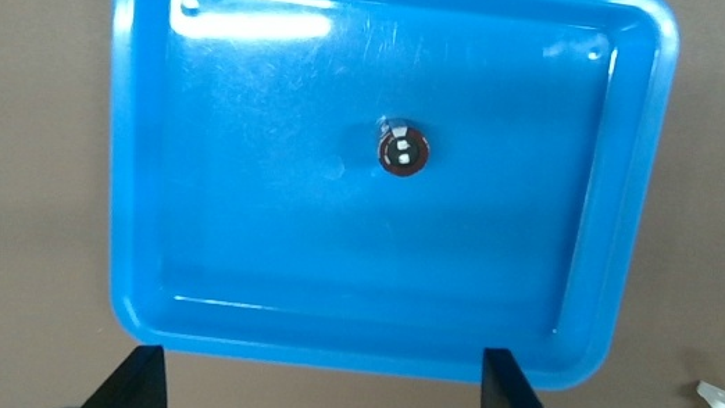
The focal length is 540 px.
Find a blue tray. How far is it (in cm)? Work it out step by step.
Location: (271, 64)
Endpoints: (113, 135), (643, 191)
Size in pixels = sqrt((643 - 113)^2 + (191 - 135)^2) = 533 px
Actual size: about 33.1 cm
Distance from the camera = focal length * actual size / size in pixels = 540 * 33.1 / 533 = 33.5 cm
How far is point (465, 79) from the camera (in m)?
0.347
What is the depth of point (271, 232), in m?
0.370
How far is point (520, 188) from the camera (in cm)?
36.2
